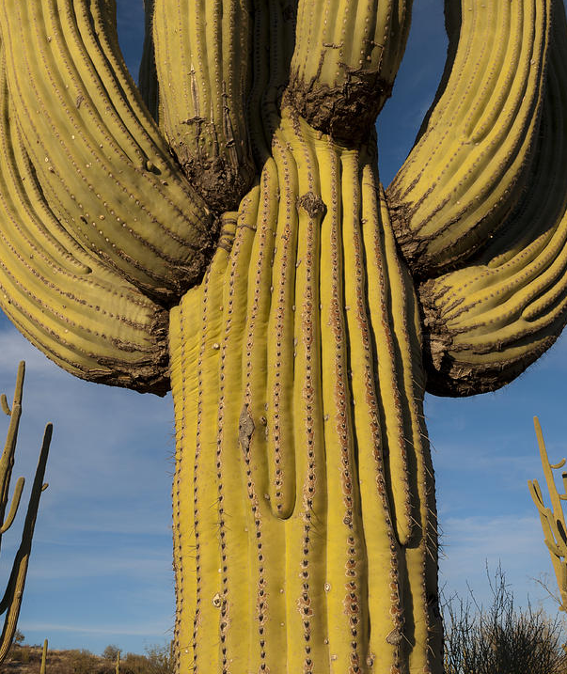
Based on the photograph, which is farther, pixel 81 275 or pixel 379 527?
pixel 81 275

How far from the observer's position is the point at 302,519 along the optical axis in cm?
242

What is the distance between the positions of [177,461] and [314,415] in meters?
0.70

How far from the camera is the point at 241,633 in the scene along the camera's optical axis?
236 centimetres

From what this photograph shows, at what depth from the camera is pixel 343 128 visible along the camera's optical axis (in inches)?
138

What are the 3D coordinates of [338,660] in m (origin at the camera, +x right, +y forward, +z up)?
(0.17, 2.21, -1.02)

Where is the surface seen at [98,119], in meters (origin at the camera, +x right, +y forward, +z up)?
(-0.82, 3.14, 0.96)

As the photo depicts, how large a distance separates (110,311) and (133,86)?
42.7 inches

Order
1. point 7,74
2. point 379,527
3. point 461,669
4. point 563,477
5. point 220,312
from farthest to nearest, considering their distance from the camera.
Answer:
1. point 563,477
2. point 461,669
3. point 7,74
4. point 220,312
5. point 379,527

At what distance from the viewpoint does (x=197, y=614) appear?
2.48 metres

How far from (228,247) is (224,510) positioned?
1.23 m

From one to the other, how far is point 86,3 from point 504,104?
2.13 meters

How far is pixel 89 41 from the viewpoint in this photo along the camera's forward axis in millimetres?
3365

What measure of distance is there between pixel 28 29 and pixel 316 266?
73.6 inches

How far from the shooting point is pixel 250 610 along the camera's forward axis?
2367 millimetres

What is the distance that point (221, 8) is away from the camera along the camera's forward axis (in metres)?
3.37

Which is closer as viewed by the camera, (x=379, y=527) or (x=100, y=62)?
(x=379, y=527)

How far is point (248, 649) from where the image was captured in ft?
7.64

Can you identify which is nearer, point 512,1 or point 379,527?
point 379,527

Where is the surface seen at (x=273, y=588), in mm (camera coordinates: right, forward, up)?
(-35, 2349, -844)

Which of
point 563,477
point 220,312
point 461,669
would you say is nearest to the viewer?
point 220,312

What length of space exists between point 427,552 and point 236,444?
31.7 inches

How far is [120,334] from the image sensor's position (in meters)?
3.51
